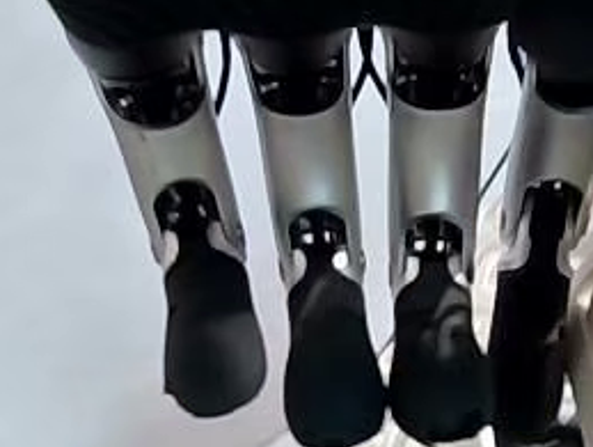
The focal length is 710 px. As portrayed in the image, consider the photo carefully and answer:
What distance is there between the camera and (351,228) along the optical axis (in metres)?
0.122

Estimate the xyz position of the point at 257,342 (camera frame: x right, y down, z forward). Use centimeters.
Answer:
(-0.7, 2.0, 12.1)

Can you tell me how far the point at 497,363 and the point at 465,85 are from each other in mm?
48

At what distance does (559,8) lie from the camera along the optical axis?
66mm

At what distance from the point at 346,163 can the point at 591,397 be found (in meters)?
0.058

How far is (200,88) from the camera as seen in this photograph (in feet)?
0.396

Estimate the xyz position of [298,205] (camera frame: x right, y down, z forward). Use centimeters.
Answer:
(0.0, -0.3, 12.0)

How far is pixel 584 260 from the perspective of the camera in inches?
4.84

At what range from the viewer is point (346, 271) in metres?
0.117

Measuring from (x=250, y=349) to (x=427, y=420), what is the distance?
1.40 inches

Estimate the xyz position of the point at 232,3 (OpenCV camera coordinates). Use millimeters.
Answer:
(-7, -26, 92)

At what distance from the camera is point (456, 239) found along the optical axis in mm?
115

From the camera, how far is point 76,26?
0.349 ft

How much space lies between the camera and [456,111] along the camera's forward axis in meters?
0.104

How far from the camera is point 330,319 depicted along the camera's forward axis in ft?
0.355
